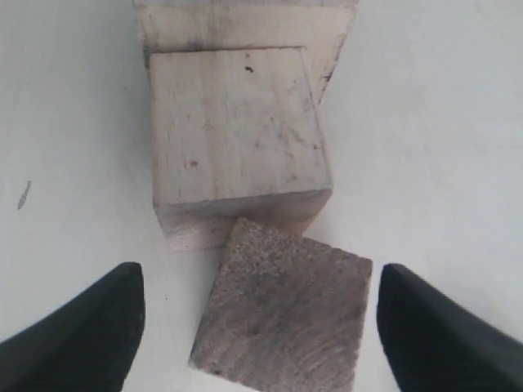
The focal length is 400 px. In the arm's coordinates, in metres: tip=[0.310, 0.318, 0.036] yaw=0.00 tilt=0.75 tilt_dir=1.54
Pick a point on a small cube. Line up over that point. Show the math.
Small cube: pixel (282, 314)
Where the gripper would land: (257, 288)
Offset right in the picture ~ 0.008 m
Offset up in the picture ~ -0.008 m
Picture right, in the arm's axes = (cos(yaw), sin(yaw)) = (cos(0.00), sin(0.00)) = (1.000, 0.000)
Picture up, in the arm's axes = (-sin(yaw), cos(yaw)) = (0.000, 1.000)
Move = offset right * picture right + offset up * picture up = 0.008 * (1.000, 0.000) + (-0.008) * (0.000, 1.000) = (0.008, -0.008) m
New position = tip + move = (0.310, 0.318) + (0.008, -0.008) = (0.318, 0.310) m
Distance to move = sqrt(0.008**2 + (-0.008)**2) = 0.011 m
Lined up to begin with (within 0.02 m)? 0.011 < 0.02, so yes
